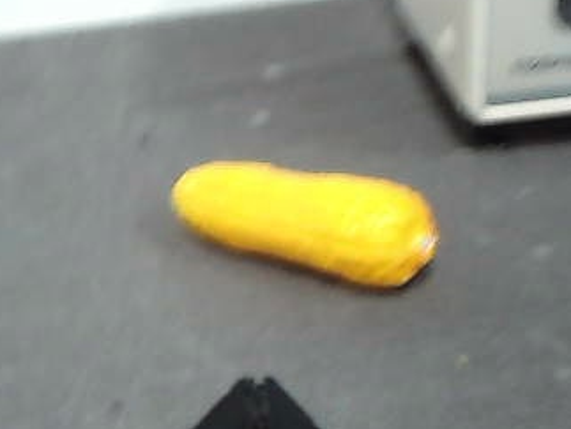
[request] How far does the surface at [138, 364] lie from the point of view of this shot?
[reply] approximately 328 mm
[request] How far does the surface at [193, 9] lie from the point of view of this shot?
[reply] approximately 762 mm
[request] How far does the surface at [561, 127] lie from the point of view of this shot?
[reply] approximately 471 mm
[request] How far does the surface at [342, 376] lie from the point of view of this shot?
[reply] approximately 310 mm
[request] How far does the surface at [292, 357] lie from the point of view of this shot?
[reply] approximately 323 mm
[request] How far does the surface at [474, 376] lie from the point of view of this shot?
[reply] approximately 303 mm
